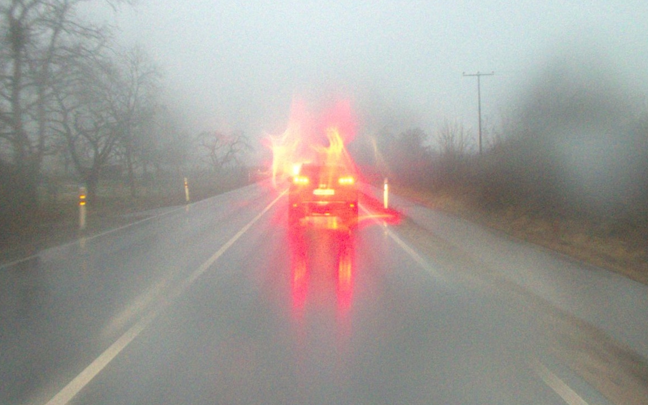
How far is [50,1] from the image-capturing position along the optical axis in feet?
92.3

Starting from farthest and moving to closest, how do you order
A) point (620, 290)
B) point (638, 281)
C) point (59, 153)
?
point (59, 153) → point (638, 281) → point (620, 290)

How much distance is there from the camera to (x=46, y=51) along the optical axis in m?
26.0

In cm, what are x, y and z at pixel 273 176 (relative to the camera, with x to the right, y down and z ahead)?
(-120, -59, 2137)

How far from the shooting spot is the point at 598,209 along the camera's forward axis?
74.7 ft

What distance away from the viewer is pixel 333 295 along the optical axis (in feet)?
69.6

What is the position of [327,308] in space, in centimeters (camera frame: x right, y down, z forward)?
(9, 238, 2134)

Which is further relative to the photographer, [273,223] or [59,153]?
[59,153]

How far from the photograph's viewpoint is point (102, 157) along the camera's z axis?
58.4 m

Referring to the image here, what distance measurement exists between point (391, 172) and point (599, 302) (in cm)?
2126

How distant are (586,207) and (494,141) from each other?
10730 mm

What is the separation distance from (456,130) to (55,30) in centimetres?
2266

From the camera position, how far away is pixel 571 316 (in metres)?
10.0

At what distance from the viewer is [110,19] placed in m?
27.3

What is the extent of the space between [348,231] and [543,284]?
8.42 metres

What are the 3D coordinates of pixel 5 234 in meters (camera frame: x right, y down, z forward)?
(-9.08, 0.88, 25.77)

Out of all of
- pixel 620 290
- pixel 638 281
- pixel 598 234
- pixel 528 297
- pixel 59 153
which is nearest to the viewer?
pixel 528 297

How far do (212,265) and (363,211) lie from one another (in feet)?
25.5

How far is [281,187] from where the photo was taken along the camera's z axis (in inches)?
845

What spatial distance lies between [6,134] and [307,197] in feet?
34.4

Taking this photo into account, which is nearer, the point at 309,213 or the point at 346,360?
the point at 346,360

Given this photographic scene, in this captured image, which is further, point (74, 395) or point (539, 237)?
point (539, 237)

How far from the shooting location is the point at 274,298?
1007 cm
